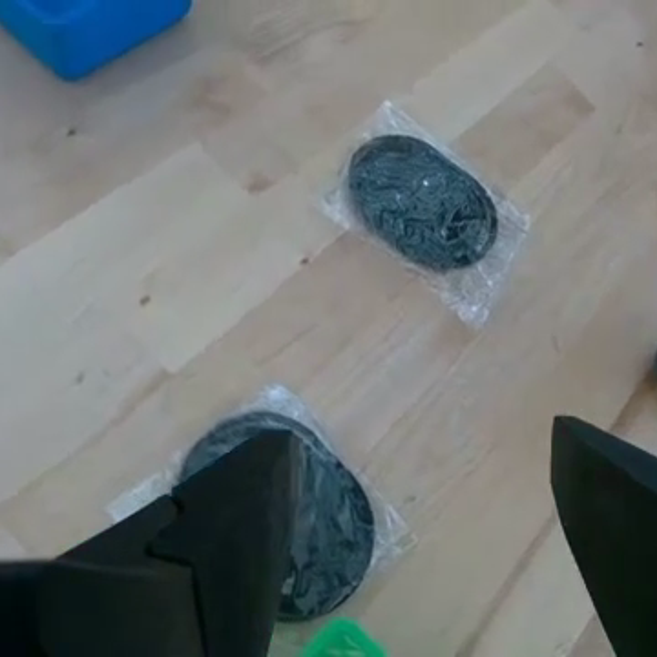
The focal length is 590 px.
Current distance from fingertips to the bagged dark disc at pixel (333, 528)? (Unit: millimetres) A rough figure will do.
The gap is 180 mm.

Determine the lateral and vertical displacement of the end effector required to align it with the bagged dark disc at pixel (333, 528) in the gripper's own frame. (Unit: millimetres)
It's 26 mm left and 122 mm down.

